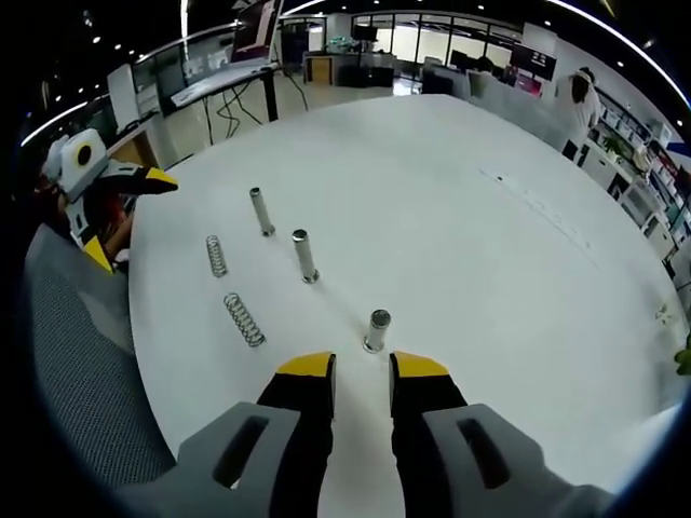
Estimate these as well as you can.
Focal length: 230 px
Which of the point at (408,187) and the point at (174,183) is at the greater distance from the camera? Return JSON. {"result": "point at (408,187)"}
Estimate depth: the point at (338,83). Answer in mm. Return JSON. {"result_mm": 3547}
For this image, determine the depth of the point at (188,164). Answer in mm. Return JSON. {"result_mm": 375}
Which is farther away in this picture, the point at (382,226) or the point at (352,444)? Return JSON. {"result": "point at (382,226)"}
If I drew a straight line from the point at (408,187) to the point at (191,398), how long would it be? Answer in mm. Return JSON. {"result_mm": 355}
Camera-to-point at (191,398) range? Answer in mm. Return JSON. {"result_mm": 130}
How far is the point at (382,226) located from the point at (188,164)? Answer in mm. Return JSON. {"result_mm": 446}
